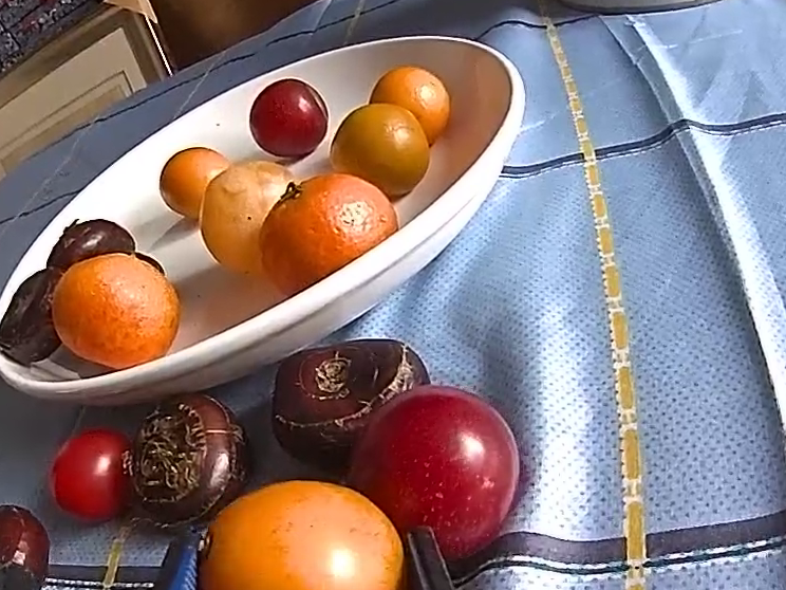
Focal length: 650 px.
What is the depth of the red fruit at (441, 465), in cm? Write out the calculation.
Actual span ≈ 3.6 cm
Edges: (367, 423), (511, 505)
Span in pixels = √((511 - 367)² + (505 - 423)²) = 166 px
Depth = focal length × actual span / span in pixels = 650 × 3.6 / 166 = 14.1 cm
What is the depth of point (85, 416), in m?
0.262
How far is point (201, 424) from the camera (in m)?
0.188
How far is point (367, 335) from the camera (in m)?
0.215
